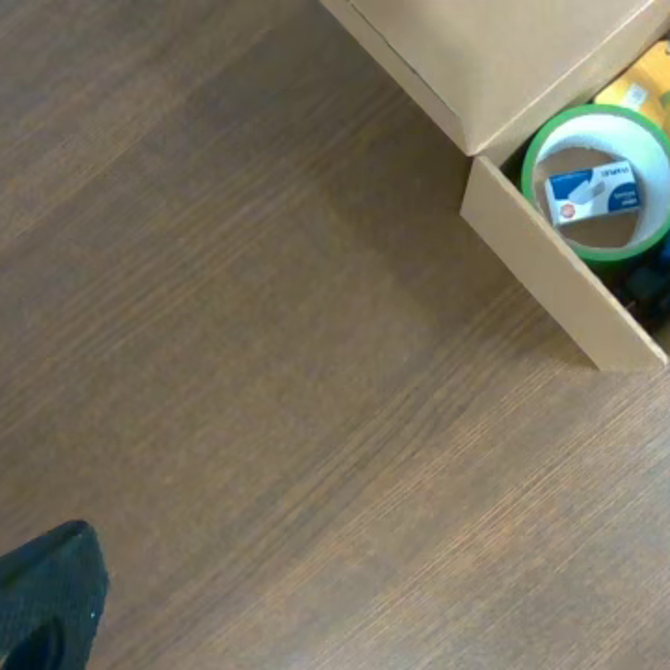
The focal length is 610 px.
If x were measured leftward from the right edge, which of the tape roll and the image centre would have the higher x, the object or the centre? -> The centre.
Taking the gripper as zero, is the tape roll's sideways error toward the camera's right or left? -> Right.
